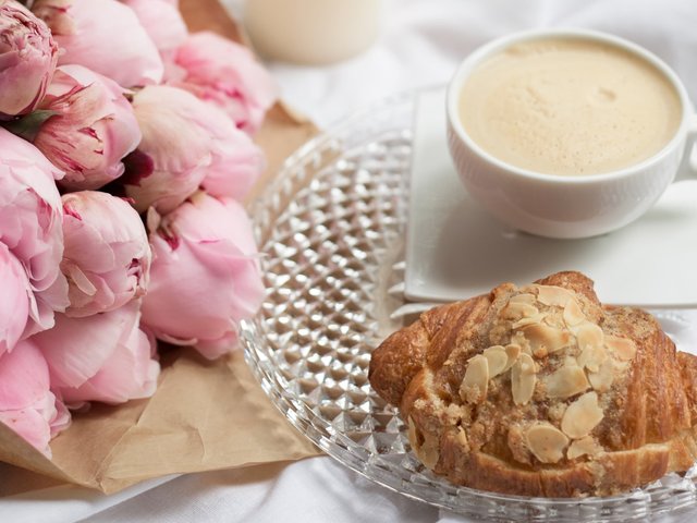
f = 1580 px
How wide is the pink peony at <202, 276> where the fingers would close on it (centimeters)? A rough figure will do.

6cm

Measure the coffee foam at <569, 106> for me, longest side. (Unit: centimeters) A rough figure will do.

9cm

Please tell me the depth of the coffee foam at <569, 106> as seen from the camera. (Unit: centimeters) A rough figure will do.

62cm

